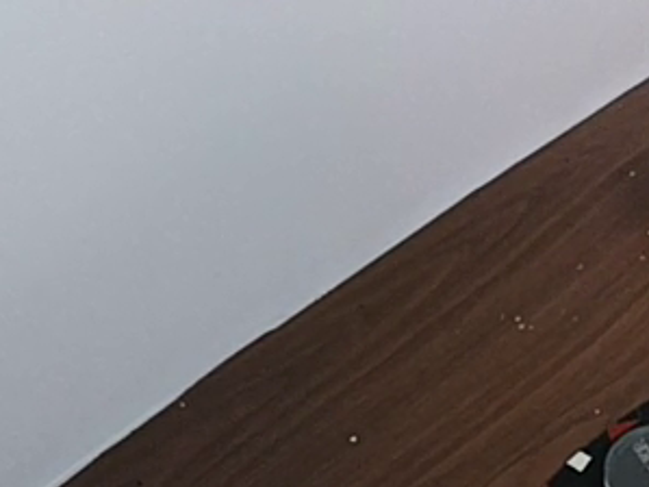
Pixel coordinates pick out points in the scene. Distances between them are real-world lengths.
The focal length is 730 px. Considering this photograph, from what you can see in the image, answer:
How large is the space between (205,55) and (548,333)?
29.8cm

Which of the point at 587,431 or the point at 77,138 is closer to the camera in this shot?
the point at 587,431

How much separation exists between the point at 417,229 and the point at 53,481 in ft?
1.177

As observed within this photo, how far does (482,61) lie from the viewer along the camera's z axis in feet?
1.988

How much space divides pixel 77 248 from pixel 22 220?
43 mm

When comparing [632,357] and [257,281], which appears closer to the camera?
[632,357]

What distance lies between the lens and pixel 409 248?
598mm

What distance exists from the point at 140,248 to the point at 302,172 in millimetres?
134

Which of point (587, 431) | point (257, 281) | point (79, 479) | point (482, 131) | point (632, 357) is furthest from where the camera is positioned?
point (482, 131)

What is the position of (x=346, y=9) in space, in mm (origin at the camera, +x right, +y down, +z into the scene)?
(13, -171, 520)

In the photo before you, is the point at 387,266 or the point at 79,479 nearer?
the point at 79,479

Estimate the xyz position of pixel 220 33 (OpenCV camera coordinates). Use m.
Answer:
(-0.071, -0.140, 0.477)

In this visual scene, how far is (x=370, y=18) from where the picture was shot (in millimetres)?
535

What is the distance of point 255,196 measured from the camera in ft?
1.744

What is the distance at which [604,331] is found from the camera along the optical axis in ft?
1.518

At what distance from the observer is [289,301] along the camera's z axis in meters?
0.576

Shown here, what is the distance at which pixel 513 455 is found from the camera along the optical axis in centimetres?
40.8

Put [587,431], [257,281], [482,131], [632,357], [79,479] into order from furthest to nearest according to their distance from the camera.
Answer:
[482,131], [257,281], [79,479], [632,357], [587,431]

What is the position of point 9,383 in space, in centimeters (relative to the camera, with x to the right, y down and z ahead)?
(-22.0, 9.1, 47.1)

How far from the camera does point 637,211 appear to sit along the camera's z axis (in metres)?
0.553

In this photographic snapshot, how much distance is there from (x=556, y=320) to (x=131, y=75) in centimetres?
32.8

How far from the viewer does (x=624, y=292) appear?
1.594 ft

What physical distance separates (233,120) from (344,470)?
0.246 m
